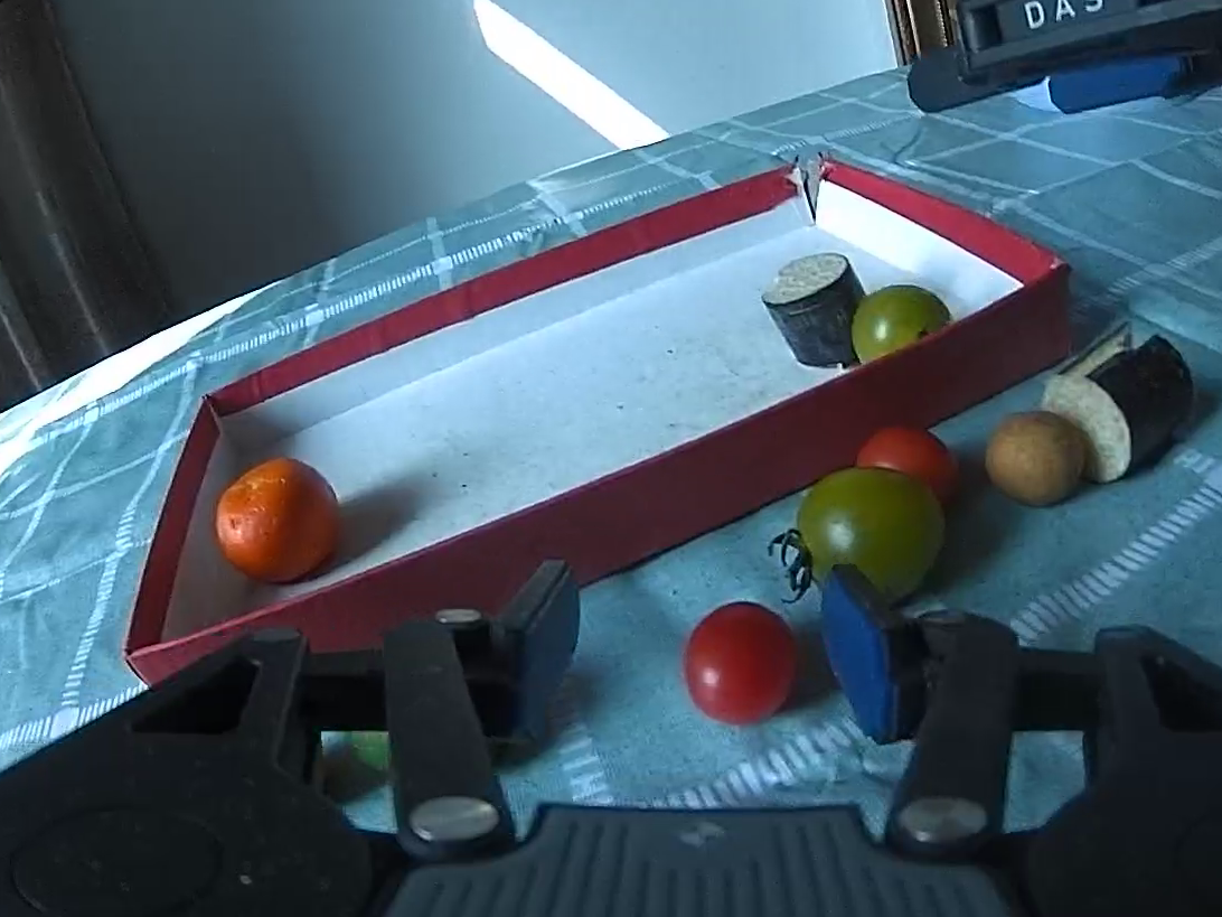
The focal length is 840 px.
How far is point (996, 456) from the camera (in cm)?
20.9
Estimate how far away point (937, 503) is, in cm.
19.1
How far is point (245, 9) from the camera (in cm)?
100.8
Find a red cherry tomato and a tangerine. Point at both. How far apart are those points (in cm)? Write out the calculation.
Red cherry tomato: pixel (739, 661), depth ≈ 16.6 cm
Tangerine: pixel (275, 518), depth ≈ 23.9 cm
Difference across the image ≈ 14.4 cm
Depth difference = 23.9 − 16.6 = 7.3 cm
Distance = √(difference across the image² + depth difference²) = √(14.4² + 7.3²) = 16.1 cm
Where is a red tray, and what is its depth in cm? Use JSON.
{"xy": [602, 492], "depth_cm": 21.1}
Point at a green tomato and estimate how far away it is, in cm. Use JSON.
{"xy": [872, 531], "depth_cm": 18.4}
